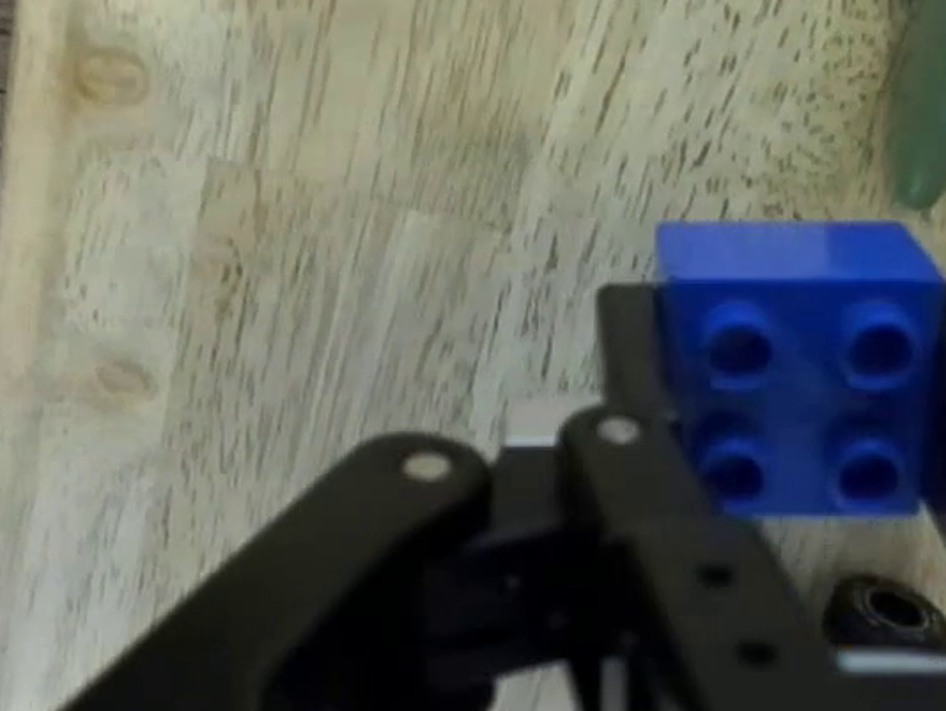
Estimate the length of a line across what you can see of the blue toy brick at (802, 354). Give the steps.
Real span ~ 3.7 cm
Edges: (802, 224), (802, 516)
Span in pixels = 516 - 224 = 292 px
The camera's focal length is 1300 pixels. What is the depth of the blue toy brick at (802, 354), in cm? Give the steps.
Distance = focal length * real span / span in pixels = 1300 * 3.7 / 292 = 16.5 cm
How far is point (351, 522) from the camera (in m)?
0.110
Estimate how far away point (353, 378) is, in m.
0.284
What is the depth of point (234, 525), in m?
0.298
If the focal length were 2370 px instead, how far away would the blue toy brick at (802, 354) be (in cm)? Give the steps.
Distance = focal length * real span / span in pixels = 2370 * 3.7 / 292 = 30.0 cm
